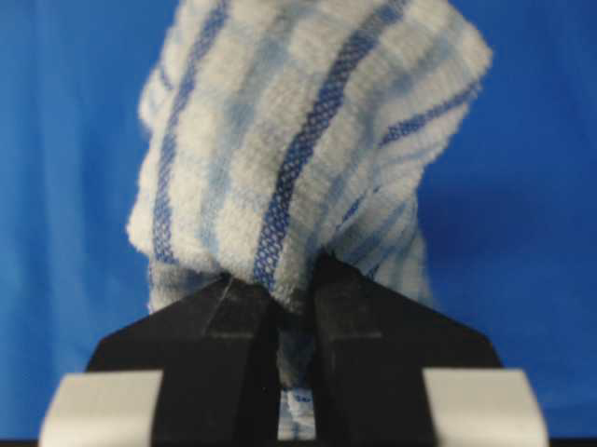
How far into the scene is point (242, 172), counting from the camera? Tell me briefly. Point (242, 172) lies at roughly 11.2 cm from the camera.
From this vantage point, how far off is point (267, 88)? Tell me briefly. Along the camera's viewing axis, point (267, 88) is 11.2 cm out.
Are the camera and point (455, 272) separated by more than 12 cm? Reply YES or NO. YES
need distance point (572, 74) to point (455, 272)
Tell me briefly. The 3D distance between point (572, 74) and point (455, 272) comes to 12.7 cm.
